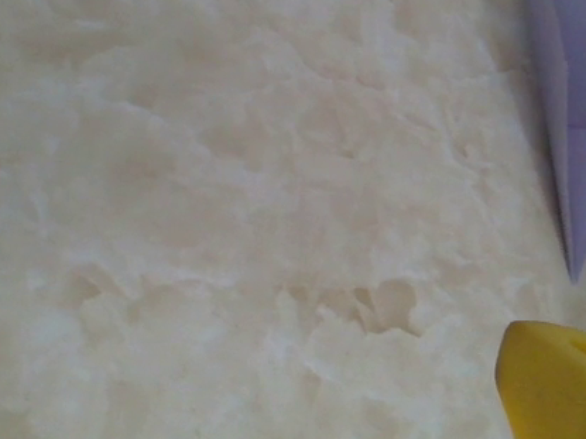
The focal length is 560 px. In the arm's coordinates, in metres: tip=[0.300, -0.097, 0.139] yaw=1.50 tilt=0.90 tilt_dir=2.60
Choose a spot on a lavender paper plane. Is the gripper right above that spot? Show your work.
Lavender paper plane: at (582, 20)
Where the gripper would land: (57, 334)
Offset right in the picture ≈ 0.317 m
Offset up in the picture ≈ 0.201 m
Picture right, in the arm's axes = (cos(yaw), sin(yaw)) = (cos(1.50), sin(1.50)) = (0.071, 0.997)
Picture up, in the arm's axes = (-sin(yaw), cos(yaw)) = (-0.997, 0.071)
Move = offset right × picture right + offset up × picture up = 0.317 × (0.071, 0.997) + 0.201 × (-0.997, 0.071) = (-0.178, 0.330) m
Target = tip + move = (0.300, -0.097) + (-0.178, 0.330) = (0.122, 0.233) m
Distance to move = √((-0.178)² + 0.330²) = 0.375 m
Lined up (within 0.02 m)? 0.375 ≥ 0.02, so no
